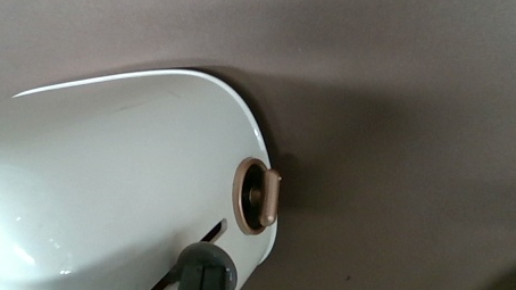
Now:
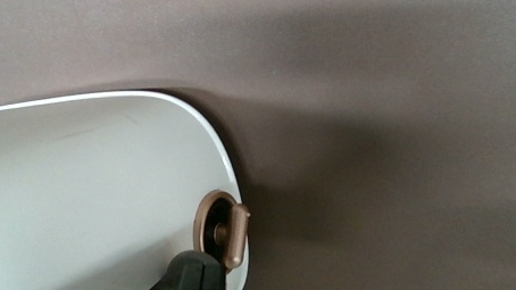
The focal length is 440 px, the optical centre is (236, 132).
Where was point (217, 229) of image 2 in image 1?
[252, 192]
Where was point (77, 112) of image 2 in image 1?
[123, 88]
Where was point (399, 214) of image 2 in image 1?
[415, 176]
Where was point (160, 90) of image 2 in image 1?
[193, 68]
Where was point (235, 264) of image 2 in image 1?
[269, 222]
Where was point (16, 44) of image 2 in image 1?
[52, 29]
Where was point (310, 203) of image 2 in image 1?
[334, 168]
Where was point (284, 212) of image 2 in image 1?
[309, 177]
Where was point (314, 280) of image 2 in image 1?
[337, 239]
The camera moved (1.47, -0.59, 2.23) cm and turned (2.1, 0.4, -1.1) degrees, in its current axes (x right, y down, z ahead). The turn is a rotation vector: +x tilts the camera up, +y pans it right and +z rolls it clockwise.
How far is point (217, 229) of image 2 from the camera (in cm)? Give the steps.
Same point in image 1: (252, 192)
Lens distortion: small
Without the rotation = (252, 192) rotated by (-2.1, -0.4, 1.1) degrees = (248, 209)
Parallax in x = 248 - 217 = 31 px
Pixels from centre = 248 - 236 = 12 px
Depth = (focal length * move right - pixels from centre * move ahead) / parallax = (440 * 1.47 - 12 * 2.23) / 31 = (646.8 - 26.76) / 31 = 620.04 / 31 = 20.0 cm
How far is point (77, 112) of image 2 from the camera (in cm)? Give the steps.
Same point in image 1: (123, 88)
Lens distortion: small
Without the rotation = (123, 88) rotated by (-2.1, -0.4, 1.1) degrees = (121, 102)
Parallax in x = 121 - 77 = 44 px
Pixels from centre = 121 - 236 = -115 px
Depth = (focal length * move right - pixels from centre * move ahead) / parallax = (440 * 1.47 - (-115) * 2.23) / 44 = (646.8 - (-256.45)) / 44 = 903.25 / 44 = 20.5 cm
